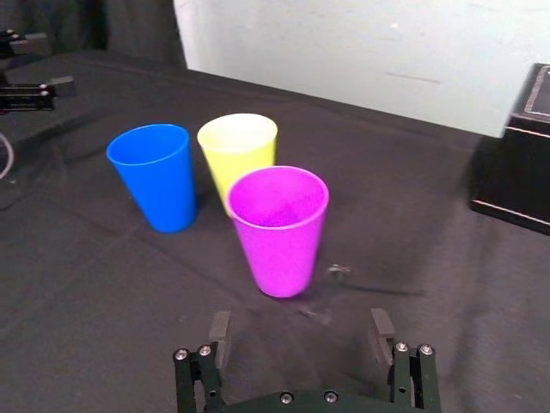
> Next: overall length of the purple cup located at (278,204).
3.5 inches
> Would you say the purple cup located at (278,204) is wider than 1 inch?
Yes
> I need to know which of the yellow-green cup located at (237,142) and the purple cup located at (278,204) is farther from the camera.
The yellow-green cup
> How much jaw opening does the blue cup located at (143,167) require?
2.1 inches
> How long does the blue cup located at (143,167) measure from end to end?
3.7 inches
